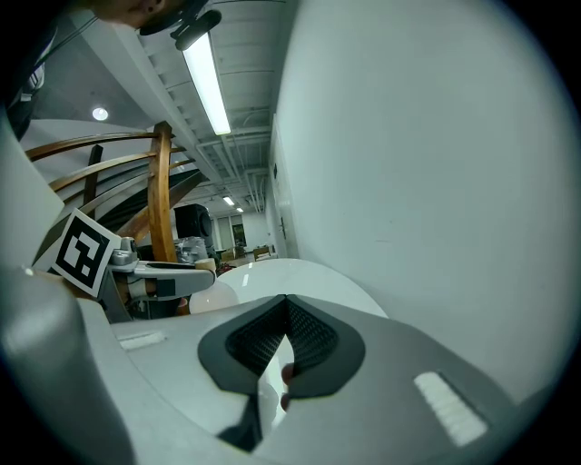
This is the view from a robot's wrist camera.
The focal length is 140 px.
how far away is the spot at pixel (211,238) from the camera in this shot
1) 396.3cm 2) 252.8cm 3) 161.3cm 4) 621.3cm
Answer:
2
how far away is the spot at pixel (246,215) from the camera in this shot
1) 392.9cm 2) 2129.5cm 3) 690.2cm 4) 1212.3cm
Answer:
1
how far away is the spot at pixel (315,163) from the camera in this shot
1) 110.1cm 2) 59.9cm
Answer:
2
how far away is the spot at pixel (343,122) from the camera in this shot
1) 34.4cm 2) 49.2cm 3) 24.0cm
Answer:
1
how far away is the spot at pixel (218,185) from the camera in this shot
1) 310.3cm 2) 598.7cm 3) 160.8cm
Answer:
1
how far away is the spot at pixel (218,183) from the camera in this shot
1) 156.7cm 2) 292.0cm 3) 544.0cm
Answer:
2
